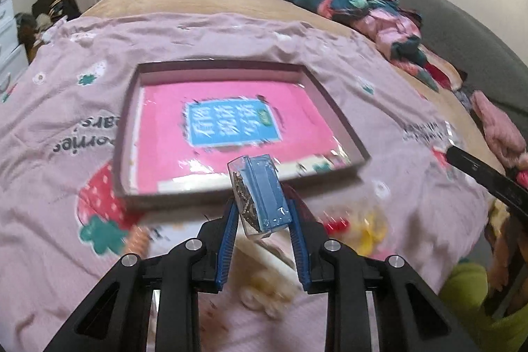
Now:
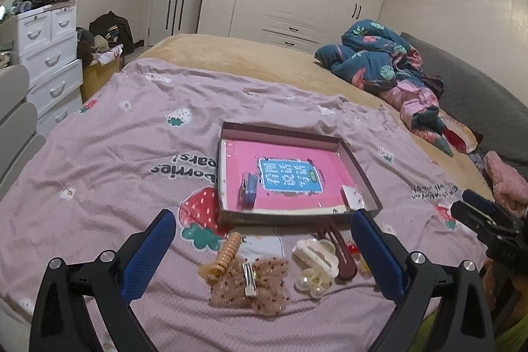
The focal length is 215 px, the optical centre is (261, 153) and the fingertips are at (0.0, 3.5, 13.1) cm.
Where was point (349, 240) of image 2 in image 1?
[324, 215]
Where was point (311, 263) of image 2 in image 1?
[263, 263]
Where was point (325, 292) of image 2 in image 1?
[288, 305]
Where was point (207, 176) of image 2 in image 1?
[114, 142]
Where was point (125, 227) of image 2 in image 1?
[27, 236]
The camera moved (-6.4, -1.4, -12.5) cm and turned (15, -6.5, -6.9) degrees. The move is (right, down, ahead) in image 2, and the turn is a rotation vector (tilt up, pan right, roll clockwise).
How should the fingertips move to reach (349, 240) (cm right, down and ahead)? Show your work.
Same point in image 1: (324, 215)
Lens distortion: too large to triangulate
Depth by eye: about 30.2 cm
Right of the camera: about 13.9 cm
Down from the camera: about 13.8 cm
From the fingertips = (right, down, depth) - fingertips = (13.9, 13.8, 30.2) - (0.0, 3.5, 13.1) = (13.9, 10.3, 17.1) cm
Between the fingers? no
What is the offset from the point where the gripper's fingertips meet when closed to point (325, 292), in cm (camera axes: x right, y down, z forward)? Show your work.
Same point in image 1: (288, 305)
Lens distortion: significant, but it mostly cancels in the depth
With the camera's turn undone = (288, 305) rotated by (-15, 6.5, 6.9) degrees = (296, 421)
Shift in y = 421 - 292 = 129 px
Pixels from centre = 421 - 153 = 268 px
Depth = (focal length * move down - pixels from centre * move ahead) / shift = (215 * (-1.4) - 268 * (-12.5)) / 129 = (-301 - (-3350)) / 129 = 3049 / 129 = 23.6 cm
Right of the camera: about 8.5 cm
Down from the camera: about 18.6 cm
From the fingertips = (right, down, depth) - fingertips = (8.5, 18.6, 23.6) - (0.0, 3.5, 13.1) = (8.5, 15.1, 10.5) cm
Between the fingers? no
